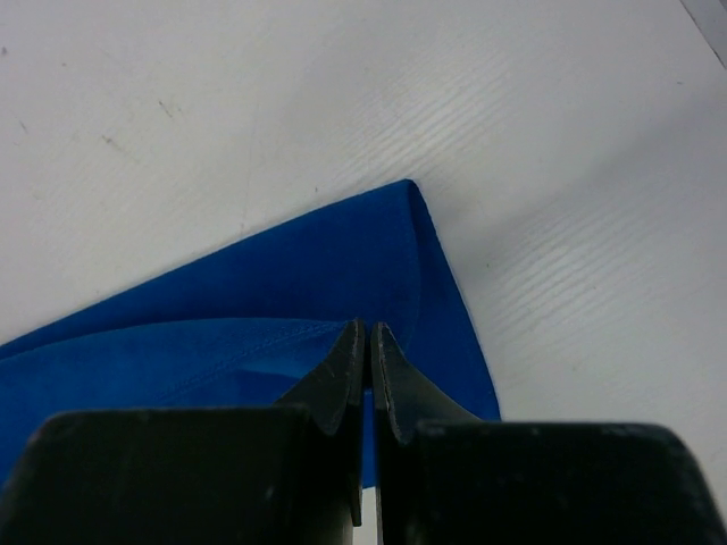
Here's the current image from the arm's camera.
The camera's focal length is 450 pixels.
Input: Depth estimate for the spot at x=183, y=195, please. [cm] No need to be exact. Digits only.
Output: 25
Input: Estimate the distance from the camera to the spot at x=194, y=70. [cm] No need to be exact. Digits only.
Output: 24
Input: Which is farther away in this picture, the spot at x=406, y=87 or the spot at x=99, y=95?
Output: spot at x=99, y=95
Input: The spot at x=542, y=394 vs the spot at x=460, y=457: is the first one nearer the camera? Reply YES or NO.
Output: NO
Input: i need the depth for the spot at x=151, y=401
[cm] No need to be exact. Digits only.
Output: 26
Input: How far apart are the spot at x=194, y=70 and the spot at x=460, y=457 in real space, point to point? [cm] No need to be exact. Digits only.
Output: 26
